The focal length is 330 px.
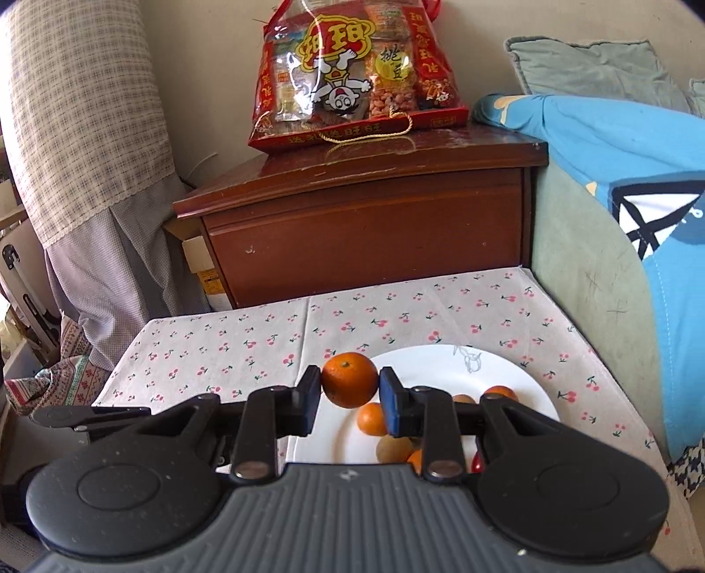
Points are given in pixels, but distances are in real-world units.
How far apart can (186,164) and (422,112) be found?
0.642 m

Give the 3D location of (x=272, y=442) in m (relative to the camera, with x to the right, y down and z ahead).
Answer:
(-0.017, 0.032, 0.067)

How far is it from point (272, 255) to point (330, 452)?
28.7cm

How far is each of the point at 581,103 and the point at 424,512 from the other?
346mm

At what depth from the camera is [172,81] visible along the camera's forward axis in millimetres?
636

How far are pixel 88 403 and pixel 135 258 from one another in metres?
0.299

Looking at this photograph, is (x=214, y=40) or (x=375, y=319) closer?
(x=375, y=319)

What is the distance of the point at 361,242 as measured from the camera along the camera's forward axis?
41.5 cm

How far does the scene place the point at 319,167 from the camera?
1.158 ft

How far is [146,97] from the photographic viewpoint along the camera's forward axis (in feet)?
1.694

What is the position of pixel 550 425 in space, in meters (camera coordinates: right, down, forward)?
(0.050, 0.032, 0.066)

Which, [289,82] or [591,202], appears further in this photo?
[289,82]

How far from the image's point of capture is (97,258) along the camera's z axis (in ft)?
1.661

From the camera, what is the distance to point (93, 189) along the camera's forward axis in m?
0.454

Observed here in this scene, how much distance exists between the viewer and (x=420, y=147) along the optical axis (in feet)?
1.121

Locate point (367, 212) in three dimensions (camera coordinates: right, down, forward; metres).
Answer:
(0.023, -0.103, 0.392)

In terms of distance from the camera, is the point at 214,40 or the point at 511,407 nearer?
the point at 511,407

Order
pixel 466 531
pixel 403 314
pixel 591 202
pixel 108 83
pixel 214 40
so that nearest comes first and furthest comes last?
pixel 466 531
pixel 591 202
pixel 403 314
pixel 108 83
pixel 214 40

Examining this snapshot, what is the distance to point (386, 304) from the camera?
391mm

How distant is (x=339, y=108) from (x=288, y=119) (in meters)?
0.097

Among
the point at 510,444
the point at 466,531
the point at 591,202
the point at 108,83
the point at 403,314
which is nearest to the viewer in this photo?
the point at 466,531

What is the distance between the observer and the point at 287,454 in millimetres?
246

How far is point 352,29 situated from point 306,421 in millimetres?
566
